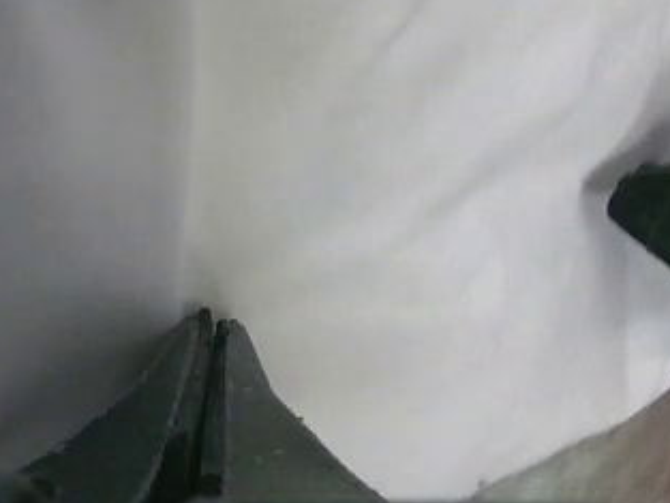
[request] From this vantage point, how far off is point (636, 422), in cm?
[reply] 32.1cm
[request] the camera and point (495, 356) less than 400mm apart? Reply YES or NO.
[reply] YES
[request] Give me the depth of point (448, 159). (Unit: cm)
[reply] 17.8cm
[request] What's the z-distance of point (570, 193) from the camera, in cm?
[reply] 21.3cm
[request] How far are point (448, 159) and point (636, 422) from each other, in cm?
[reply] 18.7cm
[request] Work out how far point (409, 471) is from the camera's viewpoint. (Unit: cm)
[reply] 20.6cm
